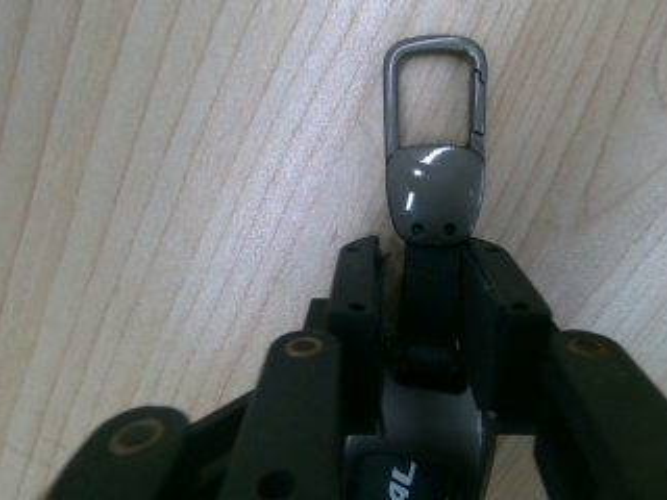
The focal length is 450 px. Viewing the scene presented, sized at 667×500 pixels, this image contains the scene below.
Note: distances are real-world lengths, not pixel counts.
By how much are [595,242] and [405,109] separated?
0.054 meters

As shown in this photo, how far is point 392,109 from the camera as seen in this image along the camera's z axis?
9.7 centimetres

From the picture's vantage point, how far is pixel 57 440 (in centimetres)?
14.0

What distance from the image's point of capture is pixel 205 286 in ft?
0.391

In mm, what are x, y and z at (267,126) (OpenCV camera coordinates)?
(-15, -28, 105)

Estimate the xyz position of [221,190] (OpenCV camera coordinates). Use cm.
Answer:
(-2.6, -1.4, 11.1)

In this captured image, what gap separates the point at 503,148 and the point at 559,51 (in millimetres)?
23

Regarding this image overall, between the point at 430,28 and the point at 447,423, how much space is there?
3.21 inches

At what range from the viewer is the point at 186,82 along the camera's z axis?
106 mm

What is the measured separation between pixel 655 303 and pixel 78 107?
0.475 feet

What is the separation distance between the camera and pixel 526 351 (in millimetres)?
70

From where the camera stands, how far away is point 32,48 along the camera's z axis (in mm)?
109

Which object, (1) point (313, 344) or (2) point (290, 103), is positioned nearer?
(1) point (313, 344)

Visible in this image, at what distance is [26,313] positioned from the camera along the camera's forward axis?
0.130m

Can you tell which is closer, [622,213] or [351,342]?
[351,342]

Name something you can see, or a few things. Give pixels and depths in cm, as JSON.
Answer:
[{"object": "grey metal clip", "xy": [432, 126], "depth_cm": 9.8}]

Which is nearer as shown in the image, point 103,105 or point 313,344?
point 313,344

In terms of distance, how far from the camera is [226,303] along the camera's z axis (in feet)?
0.392
